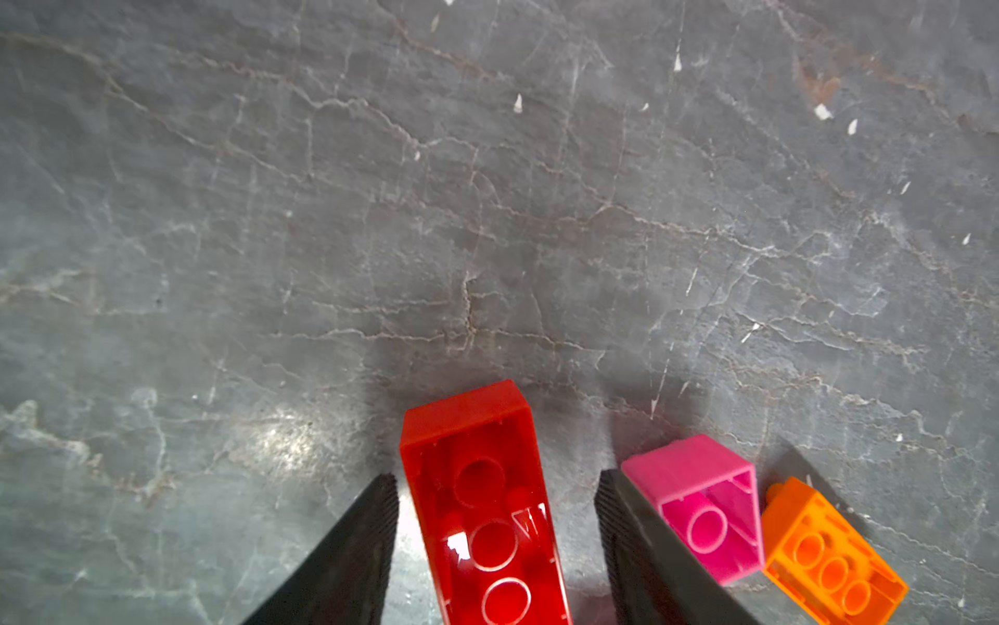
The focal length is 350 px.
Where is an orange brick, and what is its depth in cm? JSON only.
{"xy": [823, 565], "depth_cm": 12.3}
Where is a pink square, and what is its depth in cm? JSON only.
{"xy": [695, 480], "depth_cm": 9.9}
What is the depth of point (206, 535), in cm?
9.6
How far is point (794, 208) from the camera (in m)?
0.12
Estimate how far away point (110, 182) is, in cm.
8.6
